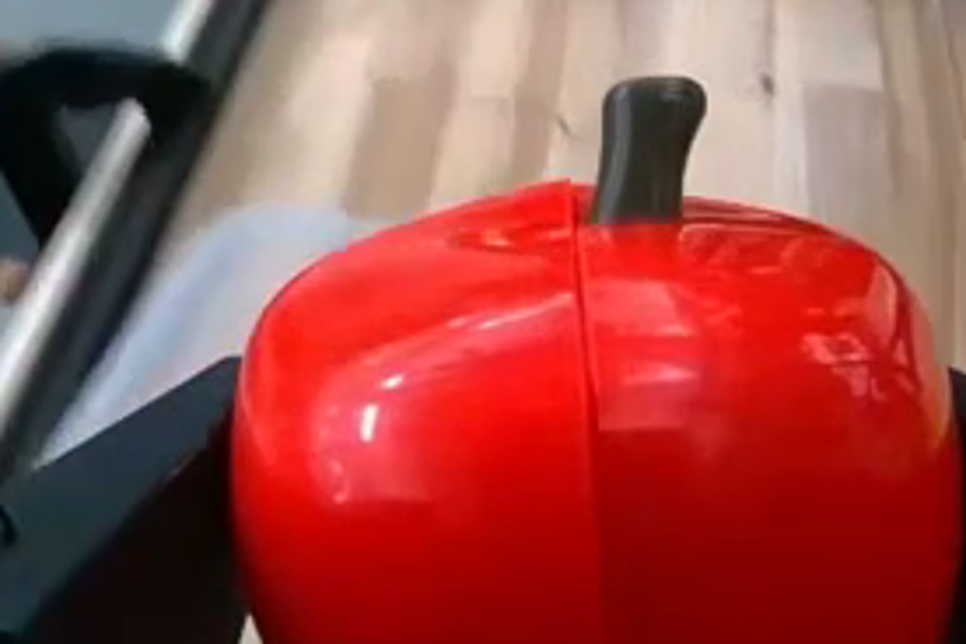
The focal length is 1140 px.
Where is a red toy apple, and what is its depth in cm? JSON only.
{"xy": [600, 460], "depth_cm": 7.0}
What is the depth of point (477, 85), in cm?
48.7
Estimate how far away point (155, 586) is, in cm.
7.6
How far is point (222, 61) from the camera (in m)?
0.490
